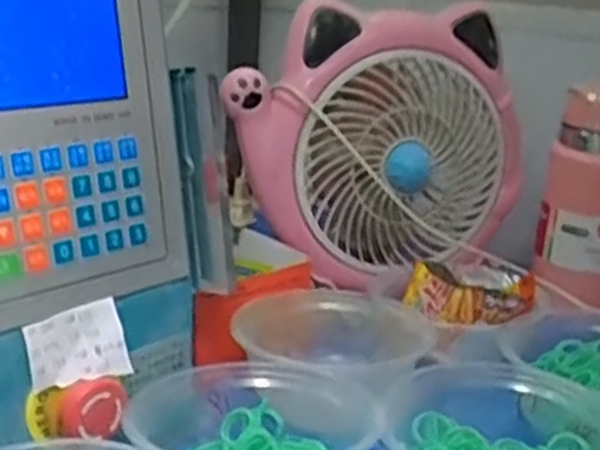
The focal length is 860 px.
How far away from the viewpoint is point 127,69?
1.540 feet

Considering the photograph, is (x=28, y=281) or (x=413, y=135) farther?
(x=413, y=135)

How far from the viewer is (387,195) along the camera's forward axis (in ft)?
2.235

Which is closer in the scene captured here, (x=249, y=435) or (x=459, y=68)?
(x=249, y=435)

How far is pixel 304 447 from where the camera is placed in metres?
0.493

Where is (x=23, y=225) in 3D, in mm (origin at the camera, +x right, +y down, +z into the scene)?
(-138, 0, 426)

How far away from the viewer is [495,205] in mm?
740

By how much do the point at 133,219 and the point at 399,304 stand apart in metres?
0.232

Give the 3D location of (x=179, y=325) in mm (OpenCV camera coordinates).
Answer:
(-72, 60, 511)

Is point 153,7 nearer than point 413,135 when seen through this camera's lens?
Yes

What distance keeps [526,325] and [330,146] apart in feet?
0.676

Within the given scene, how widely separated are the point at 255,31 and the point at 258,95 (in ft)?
1.392

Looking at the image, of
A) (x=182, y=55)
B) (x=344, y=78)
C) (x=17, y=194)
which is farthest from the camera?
(x=182, y=55)

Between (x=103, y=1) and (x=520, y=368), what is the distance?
334 millimetres

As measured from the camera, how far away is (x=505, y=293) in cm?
60.5

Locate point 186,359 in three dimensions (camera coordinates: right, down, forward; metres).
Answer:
(-0.069, 0.082, 0.520)

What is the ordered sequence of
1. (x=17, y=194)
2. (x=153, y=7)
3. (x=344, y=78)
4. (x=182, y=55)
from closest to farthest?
1. (x=17, y=194)
2. (x=153, y=7)
3. (x=344, y=78)
4. (x=182, y=55)

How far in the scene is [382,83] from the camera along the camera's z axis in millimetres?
695

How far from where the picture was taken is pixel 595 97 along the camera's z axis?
71.4cm

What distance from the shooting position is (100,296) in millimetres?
463

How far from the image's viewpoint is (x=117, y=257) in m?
0.468

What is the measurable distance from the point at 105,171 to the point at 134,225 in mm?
36

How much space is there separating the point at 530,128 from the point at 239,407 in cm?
73.5
